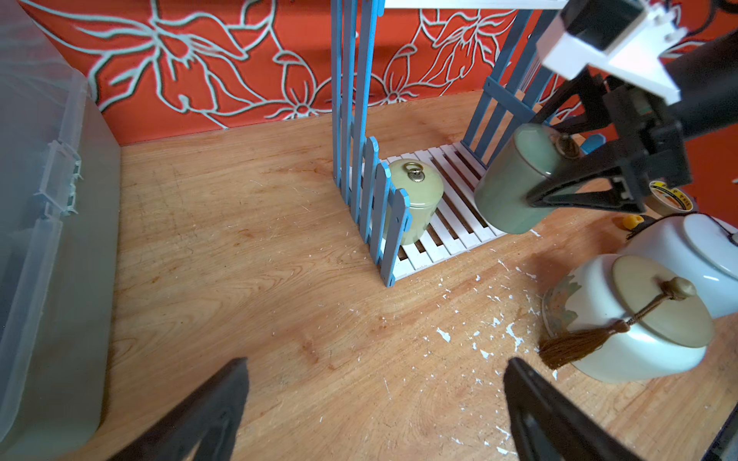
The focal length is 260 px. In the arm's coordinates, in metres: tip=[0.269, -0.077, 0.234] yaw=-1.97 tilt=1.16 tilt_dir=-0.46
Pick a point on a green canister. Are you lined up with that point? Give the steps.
Green canister: at (539, 151)
Spot straight below the gripper: (346, 420)
Offset right in the image ~ 0.168 m
Offset up in the image ~ 0.189 m
Image right, in the arm's axes = (cos(yaw), sin(yaw)) = (cos(-1.97), sin(-1.97)) = (-0.389, -0.921)
Image up, in the arm's axes = (-sin(yaw), cos(yaw)) = (0.921, -0.389)
Move = offset right * image right + offset up * image up = 0.168 * (-0.389, -0.921) + 0.189 * (0.921, -0.389) = (0.109, -0.228) m
Goal = tip + move = (0.269, -0.077) + (0.109, -0.228) = (0.378, -0.305) m
Length of the move = sqrt(0.109**2 + (-0.228)**2) = 0.253 m
Lined up (within 0.02 m)? 0.253 >= 0.02, so no
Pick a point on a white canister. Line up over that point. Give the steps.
White canister: at (611, 287)
Spot straight below the gripper: (346, 420)
Offset right in the image ~ 0.283 m
Offset up in the image ~ 0.108 m
Image right, in the arm's axes = (cos(yaw), sin(yaw)) = (cos(-1.97), sin(-1.97)) = (-0.389, -0.921)
Image up, in the arm's axes = (-sin(yaw), cos(yaw)) = (0.921, -0.389)
Move = offset right * image right + offset up * image up = 0.283 * (-0.389, -0.921) + 0.108 * (0.921, -0.389) = (-0.011, -0.303) m
Goal = tip + move = (0.269, -0.077) + (-0.011, -0.303) = (0.258, -0.380) m
Length of the move = sqrt((-0.011)**2 + (-0.303)**2) = 0.303 m
Already lined up (within 0.02 m)? 0.303 >= 0.02, so no
